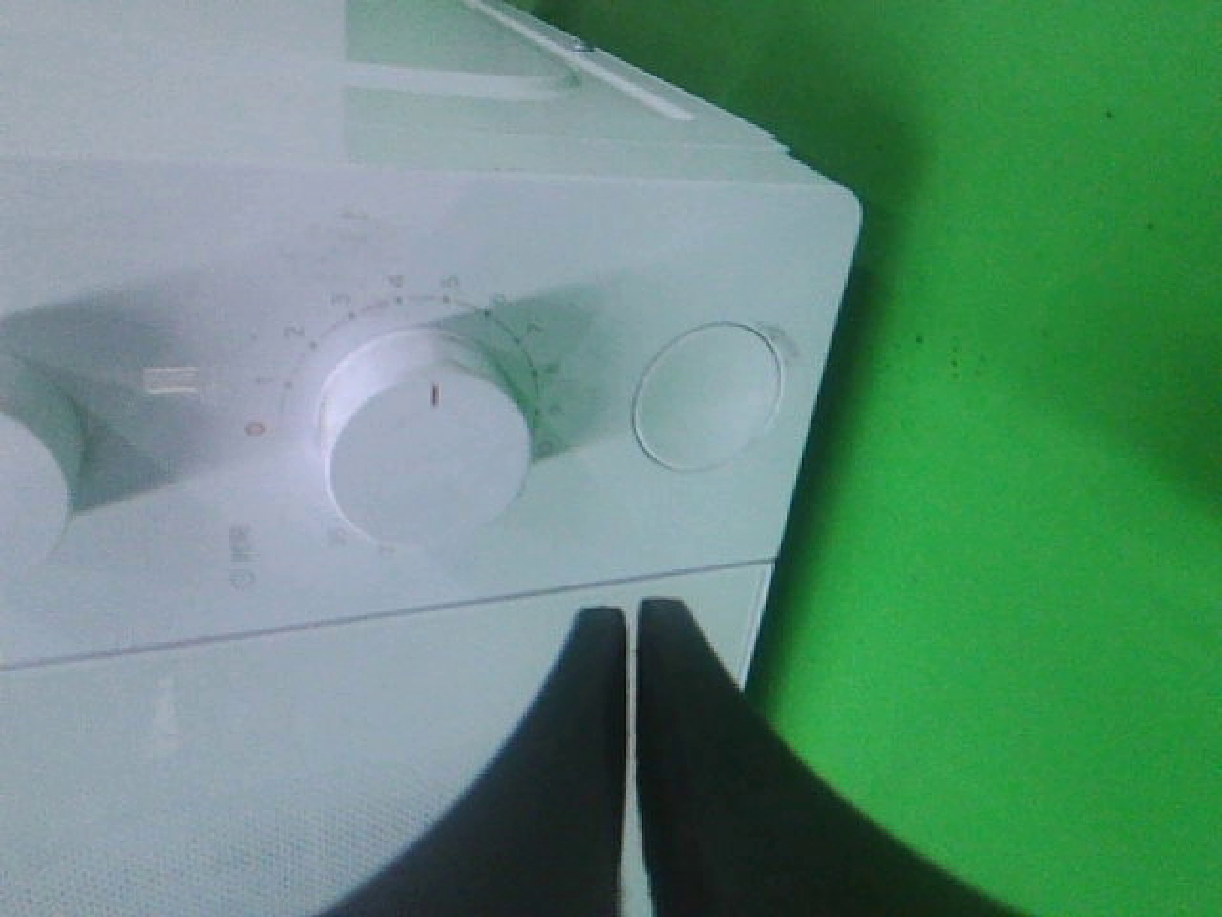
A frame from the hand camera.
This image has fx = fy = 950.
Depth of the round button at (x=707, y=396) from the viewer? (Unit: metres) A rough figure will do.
0.19 m

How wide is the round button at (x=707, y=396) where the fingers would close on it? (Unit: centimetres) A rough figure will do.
3 cm

